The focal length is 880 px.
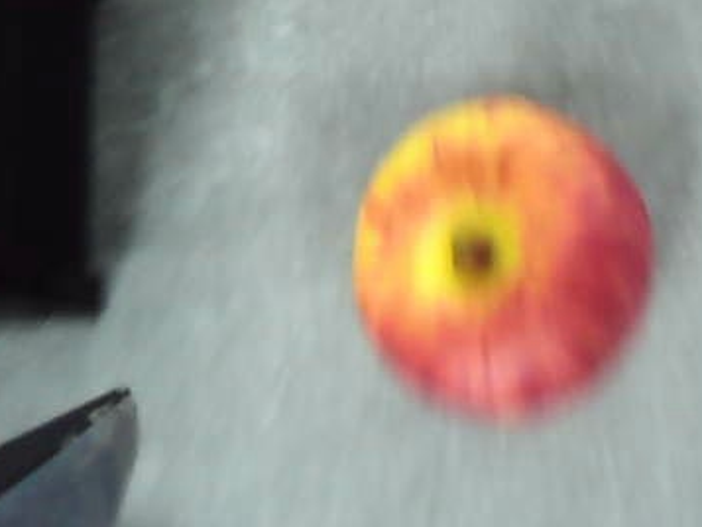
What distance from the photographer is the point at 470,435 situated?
0.811 ft

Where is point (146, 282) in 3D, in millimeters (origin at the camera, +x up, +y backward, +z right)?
(-6, -285, -63)

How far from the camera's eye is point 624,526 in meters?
0.230

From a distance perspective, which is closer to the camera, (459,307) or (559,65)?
(459,307)

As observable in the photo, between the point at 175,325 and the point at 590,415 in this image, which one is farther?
the point at 175,325

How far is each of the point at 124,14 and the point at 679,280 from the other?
0.645 feet

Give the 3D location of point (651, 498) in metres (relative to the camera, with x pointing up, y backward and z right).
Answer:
(-0.062, -0.229, 0.079)

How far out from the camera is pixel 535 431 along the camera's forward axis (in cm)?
24.1

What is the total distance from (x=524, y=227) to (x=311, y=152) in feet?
0.340

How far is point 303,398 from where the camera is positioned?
0.867 feet

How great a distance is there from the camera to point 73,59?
29.2 centimetres

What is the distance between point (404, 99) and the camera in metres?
0.266

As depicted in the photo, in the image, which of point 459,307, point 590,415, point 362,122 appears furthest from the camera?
point 362,122

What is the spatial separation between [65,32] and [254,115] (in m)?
0.063

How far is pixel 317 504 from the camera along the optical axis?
0.847 feet

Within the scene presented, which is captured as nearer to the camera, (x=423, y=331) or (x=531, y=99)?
(x=423, y=331)

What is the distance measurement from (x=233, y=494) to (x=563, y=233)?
0.136 metres

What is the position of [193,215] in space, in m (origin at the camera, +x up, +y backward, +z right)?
(0.015, -0.284, -0.048)

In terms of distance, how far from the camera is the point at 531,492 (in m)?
0.239

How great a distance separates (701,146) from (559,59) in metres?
0.048

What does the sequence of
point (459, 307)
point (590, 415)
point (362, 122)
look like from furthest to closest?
point (362, 122)
point (590, 415)
point (459, 307)

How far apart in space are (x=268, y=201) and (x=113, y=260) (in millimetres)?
54

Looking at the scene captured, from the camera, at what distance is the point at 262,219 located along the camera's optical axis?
0.906 feet
